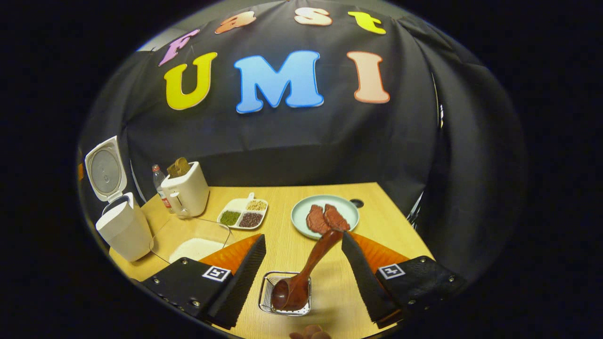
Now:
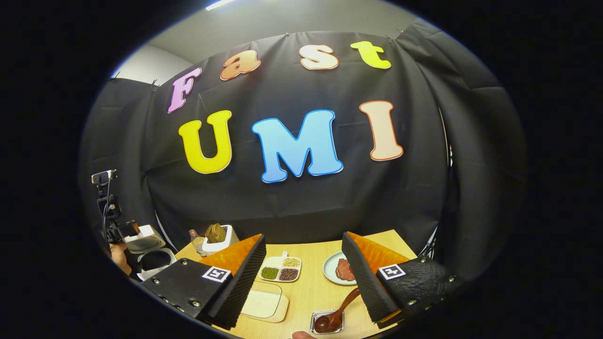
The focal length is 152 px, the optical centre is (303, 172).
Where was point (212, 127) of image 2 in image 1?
[196, 67]
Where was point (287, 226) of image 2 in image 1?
[257, 164]
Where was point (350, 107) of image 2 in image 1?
[337, 53]
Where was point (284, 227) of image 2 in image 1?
[253, 165]
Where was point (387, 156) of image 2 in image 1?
[372, 98]
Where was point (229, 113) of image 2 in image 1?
[215, 54]
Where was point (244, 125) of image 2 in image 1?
[228, 63]
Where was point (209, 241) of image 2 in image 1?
[170, 177]
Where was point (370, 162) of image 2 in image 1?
[353, 102]
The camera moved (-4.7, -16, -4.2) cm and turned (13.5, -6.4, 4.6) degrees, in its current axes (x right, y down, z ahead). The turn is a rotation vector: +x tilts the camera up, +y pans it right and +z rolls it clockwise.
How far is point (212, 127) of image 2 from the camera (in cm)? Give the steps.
Match in image 1: (196, 67)
Lens distortion: too large to triangulate
Depth ≈ 61.0 cm
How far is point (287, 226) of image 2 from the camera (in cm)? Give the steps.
Match in image 1: (257, 164)
Lens distortion: too large to triangulate
Depth ≈ 66.3 cm
